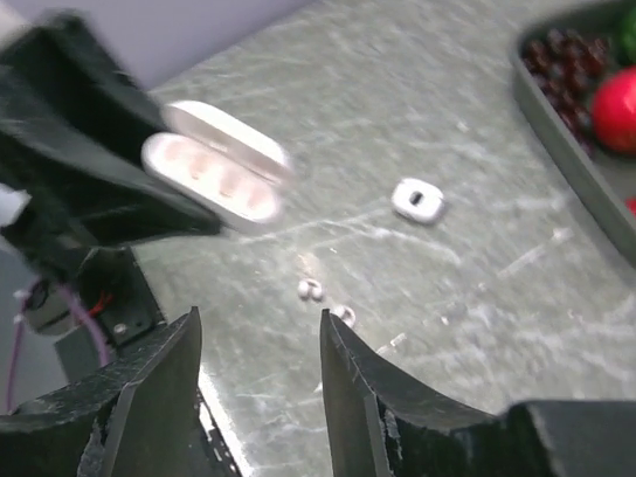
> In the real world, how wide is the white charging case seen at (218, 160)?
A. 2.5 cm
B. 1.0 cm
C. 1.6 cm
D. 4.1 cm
D.
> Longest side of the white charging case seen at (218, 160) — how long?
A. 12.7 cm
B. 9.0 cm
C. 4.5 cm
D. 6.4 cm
D.
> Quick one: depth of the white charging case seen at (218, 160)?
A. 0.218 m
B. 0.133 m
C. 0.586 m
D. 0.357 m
A.
